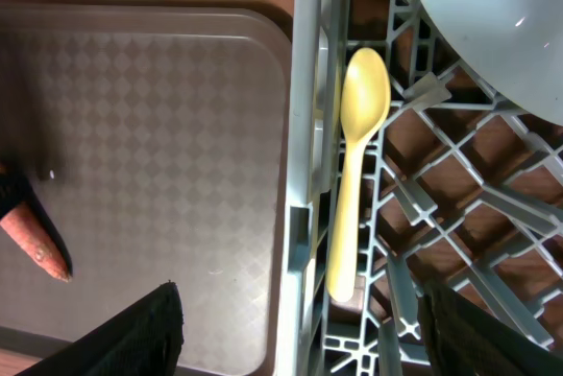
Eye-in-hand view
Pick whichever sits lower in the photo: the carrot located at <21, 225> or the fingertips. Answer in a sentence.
In the photo, the fingertips appear lower than the carrot located at <21, 225>.
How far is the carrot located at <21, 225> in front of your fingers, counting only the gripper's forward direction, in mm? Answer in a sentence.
Looking down the gripper's axis, the fingertips are behind the carrot located at <21, 225> by 167 millimetres.
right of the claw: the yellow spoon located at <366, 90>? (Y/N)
Y
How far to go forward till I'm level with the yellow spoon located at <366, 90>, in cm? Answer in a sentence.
For the fingertips to be even with the yellow spoon located at <366, 90>, the arm must advance 13.1 centimetres.
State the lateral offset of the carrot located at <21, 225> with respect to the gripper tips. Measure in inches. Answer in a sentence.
Compared with the fingertips, the carrot located at <21, 225> sits off to the side by 9.0 inches to the left.
